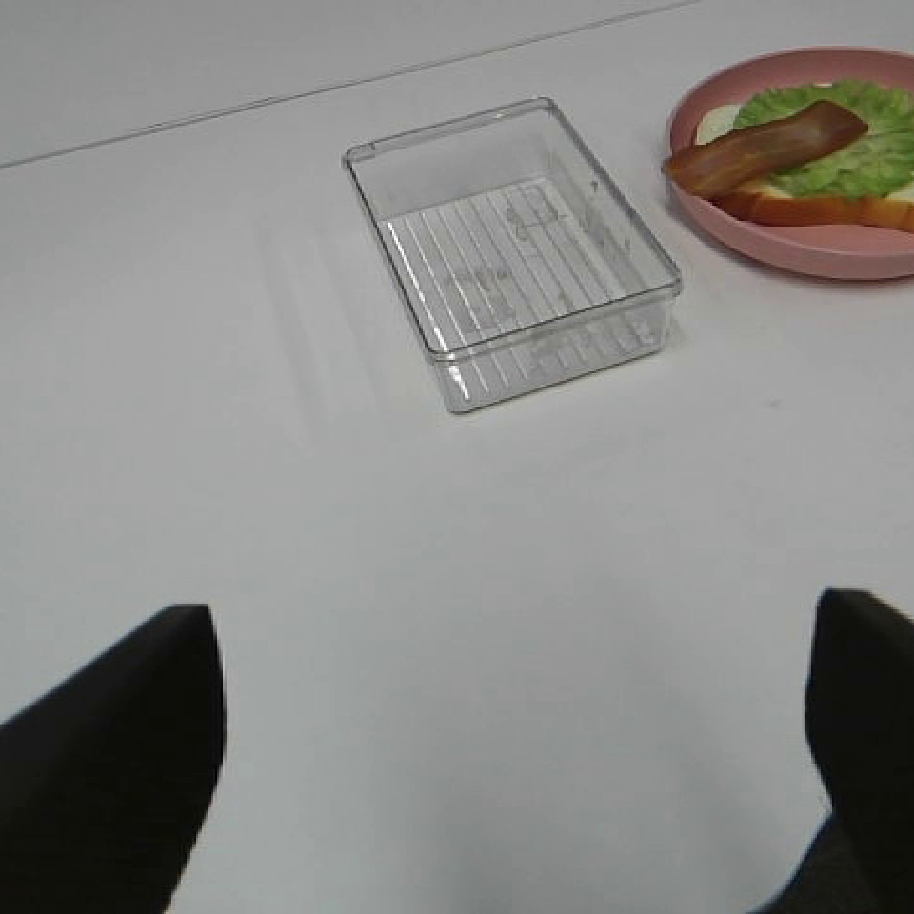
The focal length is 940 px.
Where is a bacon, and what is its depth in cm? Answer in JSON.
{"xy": [747, 153], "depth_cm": 53.5}
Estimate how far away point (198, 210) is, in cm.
60.3
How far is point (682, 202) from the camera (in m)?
0.546
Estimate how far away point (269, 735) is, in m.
0.369
